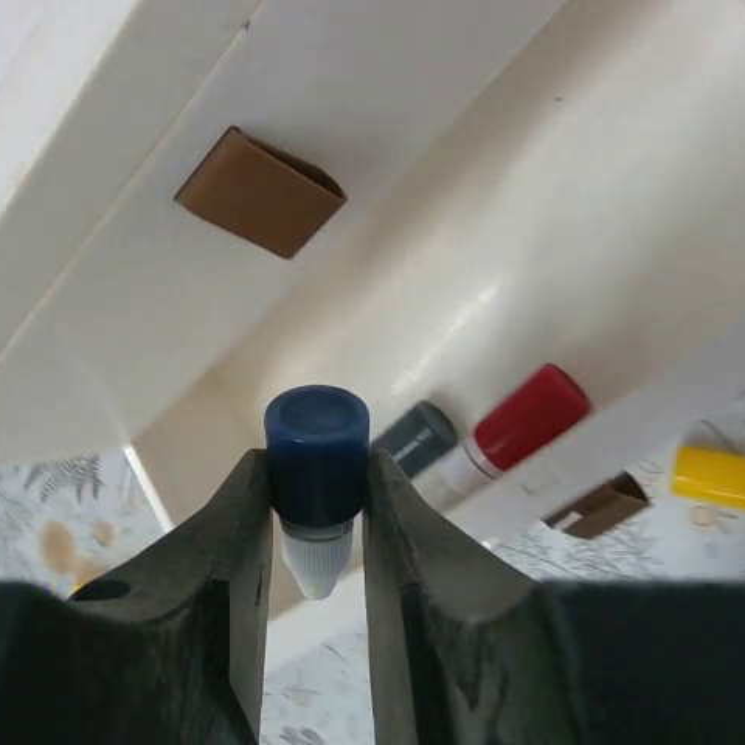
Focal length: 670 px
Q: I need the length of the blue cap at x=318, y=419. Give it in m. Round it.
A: 0.03 m
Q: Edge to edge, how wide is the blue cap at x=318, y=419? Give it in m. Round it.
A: 0.02 m
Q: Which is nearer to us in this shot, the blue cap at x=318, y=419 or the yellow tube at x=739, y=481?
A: the blue cap
